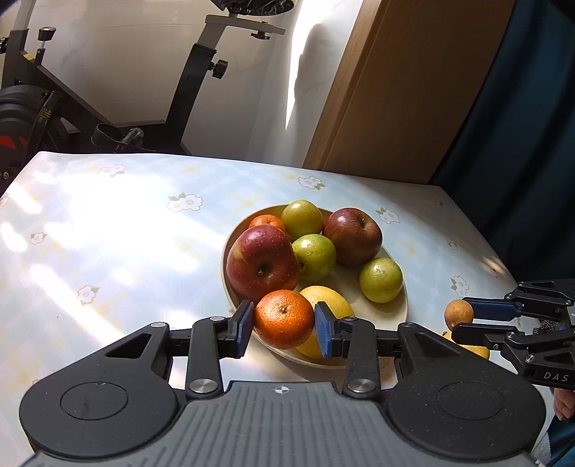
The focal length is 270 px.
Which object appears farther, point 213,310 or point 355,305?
point 355,305

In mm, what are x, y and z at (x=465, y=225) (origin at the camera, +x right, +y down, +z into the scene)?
(395, -36, 481)

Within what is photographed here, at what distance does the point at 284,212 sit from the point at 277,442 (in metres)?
0.25

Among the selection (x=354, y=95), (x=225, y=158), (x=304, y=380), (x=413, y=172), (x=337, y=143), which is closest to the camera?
(x=304, y=380)

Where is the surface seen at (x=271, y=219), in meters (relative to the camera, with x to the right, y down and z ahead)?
(-0.011, -0.023, 0.270)

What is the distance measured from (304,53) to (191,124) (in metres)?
0.54

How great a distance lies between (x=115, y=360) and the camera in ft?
0.21

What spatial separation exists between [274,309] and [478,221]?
0.63 meters

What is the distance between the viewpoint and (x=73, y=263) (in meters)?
0.21

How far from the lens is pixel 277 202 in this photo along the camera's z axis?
14.03 inches

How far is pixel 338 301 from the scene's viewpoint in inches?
7.80

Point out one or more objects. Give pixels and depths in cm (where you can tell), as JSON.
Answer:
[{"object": "orange tangerine", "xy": [284, 317], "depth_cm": 13.4}, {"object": "cream plate", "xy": [403, 305], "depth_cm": 25.4}, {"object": "yellow citrus", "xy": [475, 349]}, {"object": "wooden panel", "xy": [395, 82], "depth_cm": 37.2}]

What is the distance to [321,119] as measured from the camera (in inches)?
18.32

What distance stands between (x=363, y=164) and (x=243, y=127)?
2.111ft

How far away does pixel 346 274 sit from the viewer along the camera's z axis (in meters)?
0.29

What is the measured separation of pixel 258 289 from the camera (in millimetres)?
201

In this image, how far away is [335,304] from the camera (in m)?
0.19

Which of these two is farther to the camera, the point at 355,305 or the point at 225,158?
the point at 225,158
